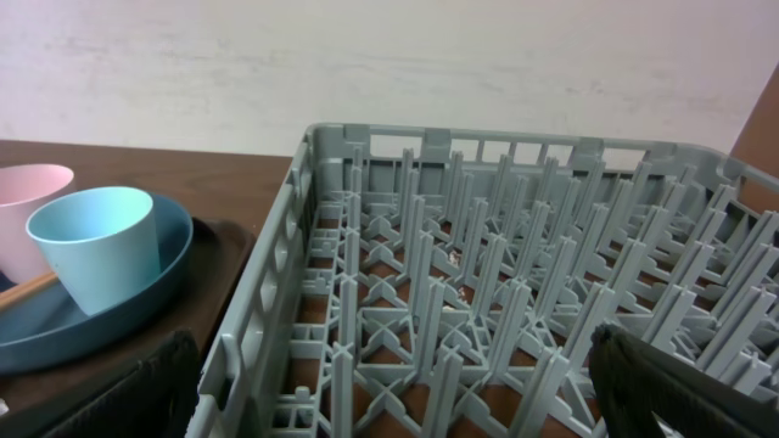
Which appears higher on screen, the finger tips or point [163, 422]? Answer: The finger tips are higher in the shot.
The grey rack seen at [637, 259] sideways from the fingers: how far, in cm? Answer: Around 15.9 cm right.
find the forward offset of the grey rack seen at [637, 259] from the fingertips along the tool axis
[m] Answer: That'd be 0.146 m.
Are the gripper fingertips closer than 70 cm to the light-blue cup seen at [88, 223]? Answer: Yes
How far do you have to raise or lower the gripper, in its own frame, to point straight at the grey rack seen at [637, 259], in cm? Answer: Move 5.7 cm down.
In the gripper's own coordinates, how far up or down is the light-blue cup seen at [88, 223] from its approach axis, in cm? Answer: You'd move 5.9 cm down.
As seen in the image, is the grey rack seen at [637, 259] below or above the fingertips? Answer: In the image, the grey rack seen at [637, 259] is above the fingertips.
